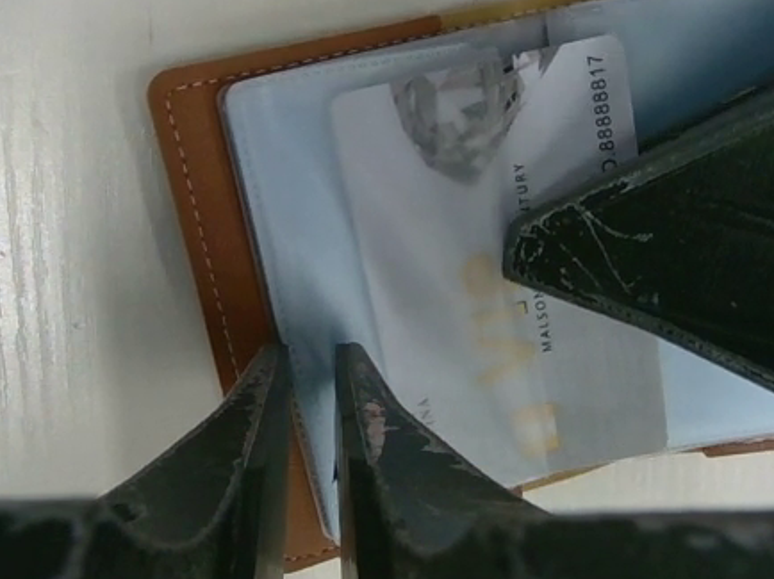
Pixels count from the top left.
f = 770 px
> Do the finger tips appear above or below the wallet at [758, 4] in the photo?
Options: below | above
below
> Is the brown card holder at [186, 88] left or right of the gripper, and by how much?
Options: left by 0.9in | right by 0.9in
left by 0.9in
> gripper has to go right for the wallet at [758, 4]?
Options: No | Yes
Yes
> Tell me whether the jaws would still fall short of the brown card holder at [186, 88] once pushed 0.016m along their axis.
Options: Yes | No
Yes
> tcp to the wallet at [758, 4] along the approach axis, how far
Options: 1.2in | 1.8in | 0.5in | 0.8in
1.8in
